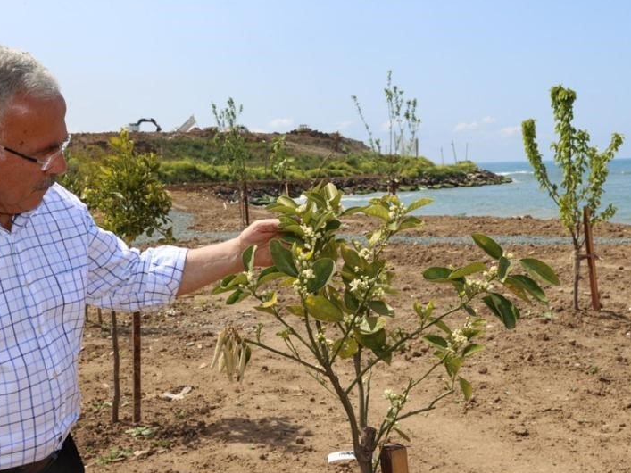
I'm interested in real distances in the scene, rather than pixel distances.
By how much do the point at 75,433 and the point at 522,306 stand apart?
16.8 ft

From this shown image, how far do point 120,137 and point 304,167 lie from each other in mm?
51417

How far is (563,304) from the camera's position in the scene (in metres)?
8.91

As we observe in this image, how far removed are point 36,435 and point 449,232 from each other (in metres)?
17.7

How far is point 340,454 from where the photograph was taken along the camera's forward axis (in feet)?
8.41

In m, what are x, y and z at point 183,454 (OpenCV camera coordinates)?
(-0.83, 1.37, 5.11)

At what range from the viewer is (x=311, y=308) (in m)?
2.22

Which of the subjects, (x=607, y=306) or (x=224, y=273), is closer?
(x=224, y=273)

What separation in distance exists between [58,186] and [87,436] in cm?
337

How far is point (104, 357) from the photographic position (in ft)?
24.7

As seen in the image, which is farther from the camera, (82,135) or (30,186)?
(82,135)

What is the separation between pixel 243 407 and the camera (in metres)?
5.91

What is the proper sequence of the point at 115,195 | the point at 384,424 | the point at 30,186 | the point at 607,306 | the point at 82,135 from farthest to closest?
the point at 82,135
the point at 607,306
the point at 115,195
the point at 384,424
the point at 30,186

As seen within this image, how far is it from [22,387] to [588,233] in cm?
788

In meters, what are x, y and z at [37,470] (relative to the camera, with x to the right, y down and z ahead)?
(-0.73, 0.61, 2.12)

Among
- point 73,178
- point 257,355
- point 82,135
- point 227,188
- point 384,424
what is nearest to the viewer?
point 384,424

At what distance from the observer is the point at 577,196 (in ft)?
29.9

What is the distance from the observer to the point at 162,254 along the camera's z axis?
2.55 metres

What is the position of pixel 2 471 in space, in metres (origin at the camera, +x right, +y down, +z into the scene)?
(-0.79, 0.59, 2.04)

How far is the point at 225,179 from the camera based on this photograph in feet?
160

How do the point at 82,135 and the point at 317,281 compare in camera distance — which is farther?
the point at 82,135

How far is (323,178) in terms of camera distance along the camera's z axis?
8.32 ft

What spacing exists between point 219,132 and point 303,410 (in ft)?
49.0
